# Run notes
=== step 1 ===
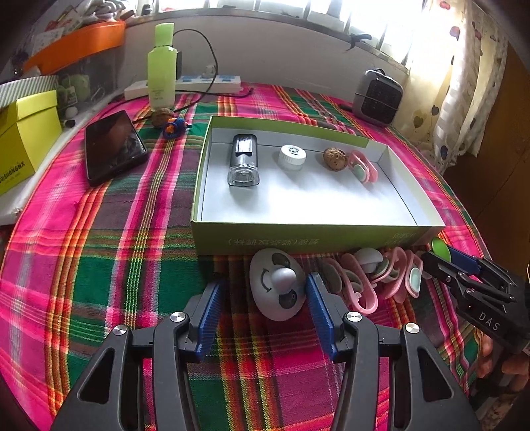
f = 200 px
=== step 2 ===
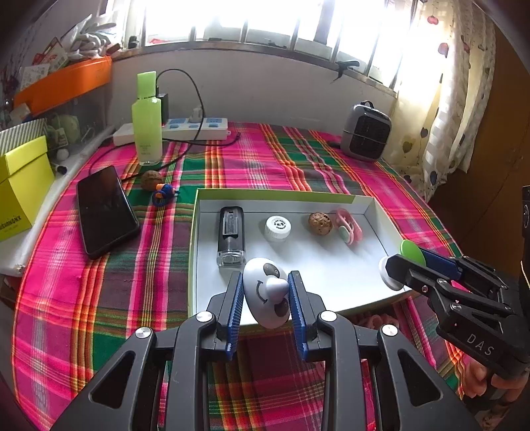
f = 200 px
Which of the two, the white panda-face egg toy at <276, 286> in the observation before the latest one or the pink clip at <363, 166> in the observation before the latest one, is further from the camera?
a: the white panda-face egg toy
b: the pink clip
b
